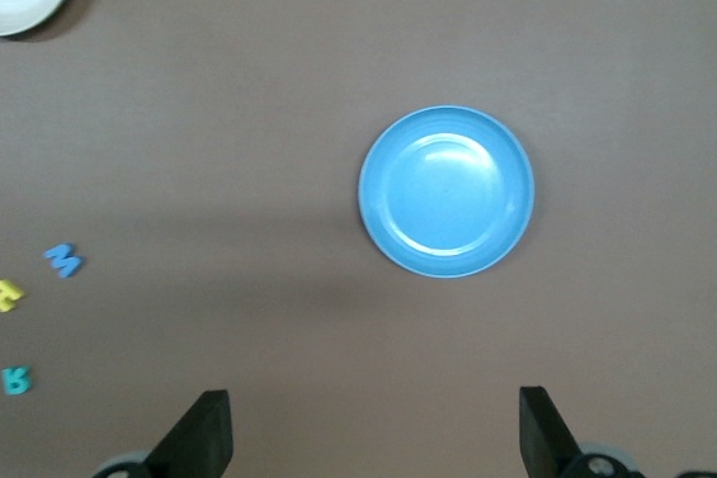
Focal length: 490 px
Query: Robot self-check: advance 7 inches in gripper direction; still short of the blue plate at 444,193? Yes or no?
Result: yes
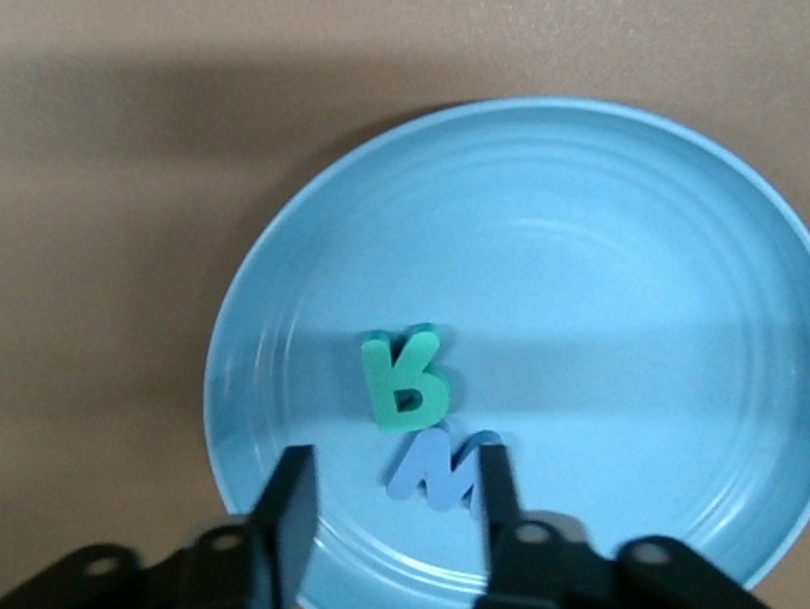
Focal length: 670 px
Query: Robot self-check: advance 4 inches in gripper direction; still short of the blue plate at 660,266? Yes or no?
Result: no
